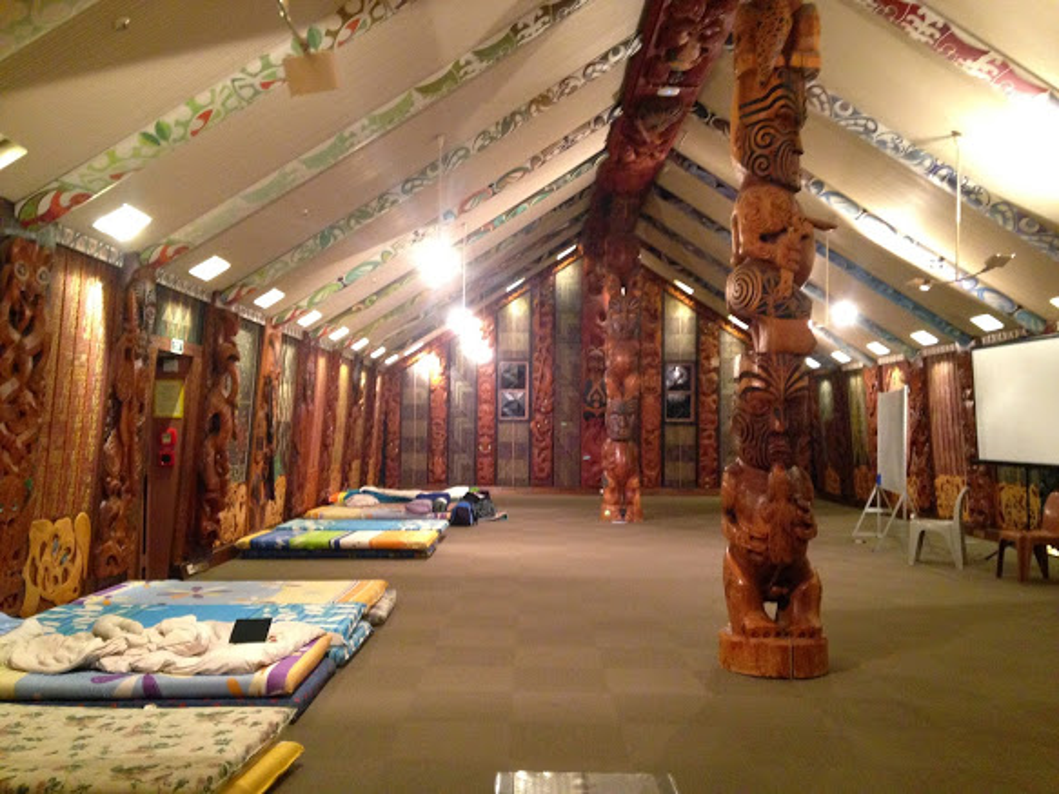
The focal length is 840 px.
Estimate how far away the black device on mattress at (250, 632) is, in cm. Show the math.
Edges: (230, 631), (270, 629)
Actual size ≈ 19.6 cm
Size in the image = √((270 − 230)² + (631 − 629)²) = 40 px
Distance from the camera = focal length × actual size ÷ size in the image = 840 × 19.6 ÷ 40 = 411.6 cm
